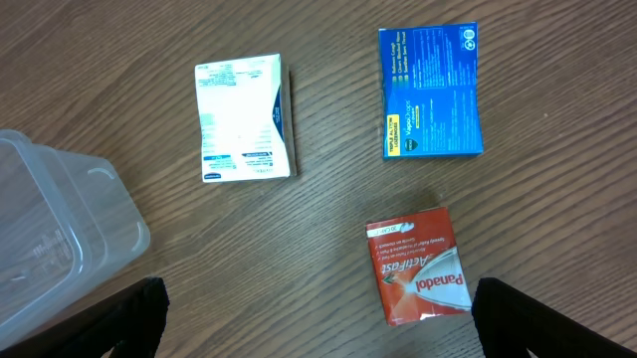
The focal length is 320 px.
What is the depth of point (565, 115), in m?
0.285
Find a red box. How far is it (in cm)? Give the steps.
Position in the image: (423, 289)
Edge pixels: (406, 216), (429, 316)
Size in pixels = √((429 − 406)² + (316 − 216)²) = 103 px
True size ≈ 8.4 cm
Depth = focal length × true size ÷ size in pixels = 320 × 8.4 ÷ 103 = 26.1 cm
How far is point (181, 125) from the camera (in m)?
0.336
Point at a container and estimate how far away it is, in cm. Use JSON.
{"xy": [74, 230], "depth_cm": 23.8}
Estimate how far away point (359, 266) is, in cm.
30.5
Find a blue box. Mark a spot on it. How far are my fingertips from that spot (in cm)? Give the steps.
Where the fingertips would meet: at (314, 296), depth ≈ 9.5 cm
Blue box: at (428, 54), depth ≈ 27.3 cm
Ahead = object depth − fingertip depth = 27.3 − 9.5 = 17.8 cm
Right of the fingertips ≈ 9.6 cm
Down from the fingertips ≈ -14.0 cm
Total distance = √(ahead² + right² + down²) = √(17.8² + 9.6² + (-14.0)²) = 24.6 cm
